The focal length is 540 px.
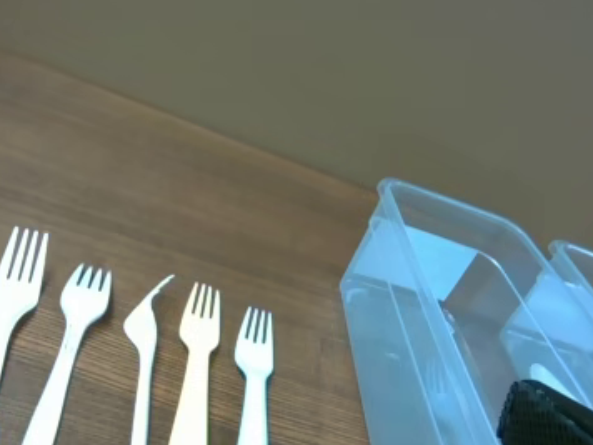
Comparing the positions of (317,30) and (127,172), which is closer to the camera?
(127,172)

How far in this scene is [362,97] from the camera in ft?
1.964

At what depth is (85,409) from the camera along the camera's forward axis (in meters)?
0.271

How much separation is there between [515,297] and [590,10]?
0.307 meters

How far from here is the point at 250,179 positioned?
1.825 feet

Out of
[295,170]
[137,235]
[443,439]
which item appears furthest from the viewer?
[295,170]

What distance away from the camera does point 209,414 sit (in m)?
0.302

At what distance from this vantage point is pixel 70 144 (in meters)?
0.470

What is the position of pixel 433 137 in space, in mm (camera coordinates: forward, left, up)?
(622, -153, 96)

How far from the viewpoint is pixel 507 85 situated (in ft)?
1.930

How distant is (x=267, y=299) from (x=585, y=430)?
33.7 centimetres

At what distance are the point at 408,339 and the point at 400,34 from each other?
0.357 meters

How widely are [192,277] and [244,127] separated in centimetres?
27.3

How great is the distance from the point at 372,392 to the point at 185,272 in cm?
15.4

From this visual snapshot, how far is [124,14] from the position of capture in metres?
0.554

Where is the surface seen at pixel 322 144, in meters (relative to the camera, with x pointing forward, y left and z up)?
(0.629, -0.029, 0.090)

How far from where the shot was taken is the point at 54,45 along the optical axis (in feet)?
1.874

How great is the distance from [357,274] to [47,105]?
0.339 metres

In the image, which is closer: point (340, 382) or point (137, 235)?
point (340, 382)

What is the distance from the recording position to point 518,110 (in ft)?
1.978

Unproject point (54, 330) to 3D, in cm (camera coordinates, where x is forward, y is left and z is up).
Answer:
(30.1, 13.9, -6.2)

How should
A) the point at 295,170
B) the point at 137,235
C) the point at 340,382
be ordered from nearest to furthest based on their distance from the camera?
1. the point at 340,382
2. the point at 137,235
3. the point at 295,170

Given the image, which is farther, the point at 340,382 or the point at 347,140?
the point at 347,140
